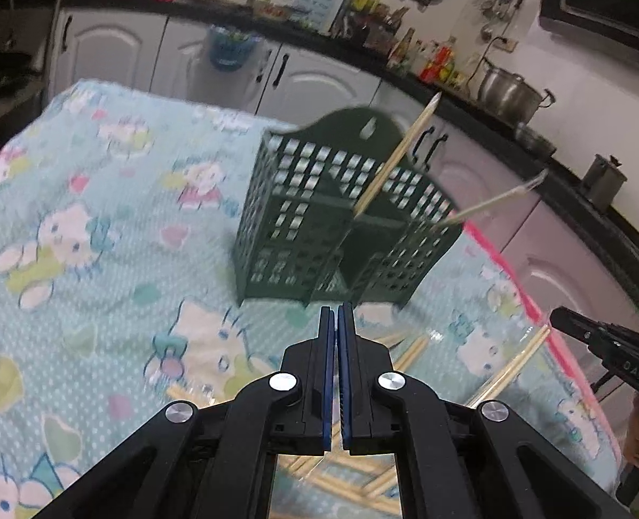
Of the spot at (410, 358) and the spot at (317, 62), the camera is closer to the spot at (410, 358).
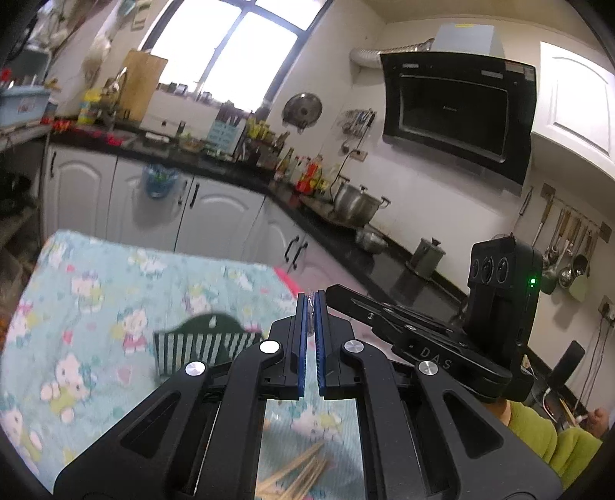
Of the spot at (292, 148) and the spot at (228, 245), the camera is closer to the spot at (228, 245).
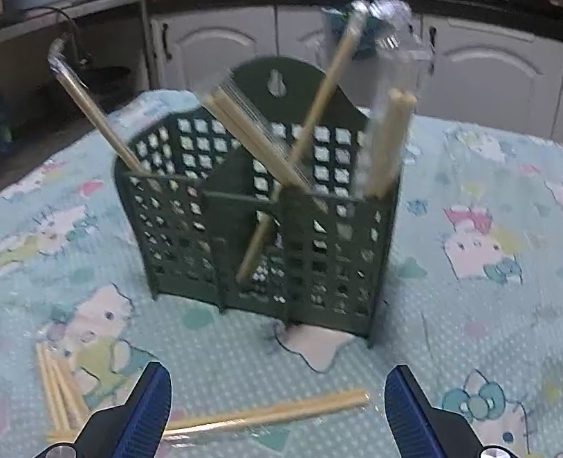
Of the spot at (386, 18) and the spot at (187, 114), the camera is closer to the spot at (386, 18).
